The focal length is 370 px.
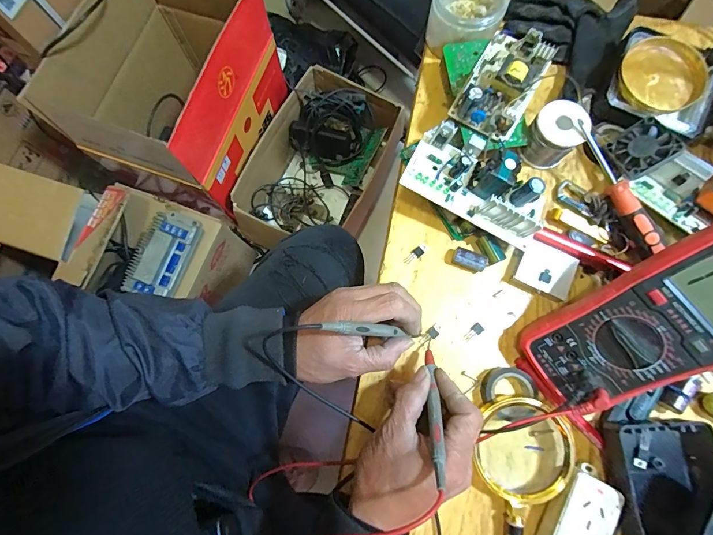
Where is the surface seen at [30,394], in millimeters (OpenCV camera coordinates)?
(-250, 97, 278)

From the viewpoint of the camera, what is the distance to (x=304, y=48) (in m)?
1.018

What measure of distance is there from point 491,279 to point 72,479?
0.468 meters

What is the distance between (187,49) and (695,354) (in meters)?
1.059

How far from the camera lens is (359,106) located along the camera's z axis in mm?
866

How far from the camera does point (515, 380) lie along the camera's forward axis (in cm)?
38.1

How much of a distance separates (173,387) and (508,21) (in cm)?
54.5

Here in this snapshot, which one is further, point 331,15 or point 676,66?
point 331,15

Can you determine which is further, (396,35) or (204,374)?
(396,35)

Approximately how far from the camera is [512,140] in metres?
0.402

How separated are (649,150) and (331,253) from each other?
13.65 inches

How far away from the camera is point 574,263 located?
38.5cm

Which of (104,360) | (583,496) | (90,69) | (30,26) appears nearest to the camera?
(104,360)

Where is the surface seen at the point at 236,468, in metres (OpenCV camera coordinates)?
(-0.138, 0.230, 0.428)

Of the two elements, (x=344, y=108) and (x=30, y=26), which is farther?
(x=344, y=108)

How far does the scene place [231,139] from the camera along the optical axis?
75.5 cm

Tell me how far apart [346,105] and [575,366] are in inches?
28.39

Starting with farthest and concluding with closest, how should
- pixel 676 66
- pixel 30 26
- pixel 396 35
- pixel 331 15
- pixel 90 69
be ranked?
pixel 331 15
pixel 396 35
pixel 90 69
pixel 30 26
pixel 676 66

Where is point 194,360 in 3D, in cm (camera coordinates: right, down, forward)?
(-13.9, 8.0, 31.5)

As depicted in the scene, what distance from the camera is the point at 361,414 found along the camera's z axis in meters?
0.370

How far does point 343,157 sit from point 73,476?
31.05 inches

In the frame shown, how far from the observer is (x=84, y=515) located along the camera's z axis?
0.351 m

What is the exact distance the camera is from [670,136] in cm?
37.9
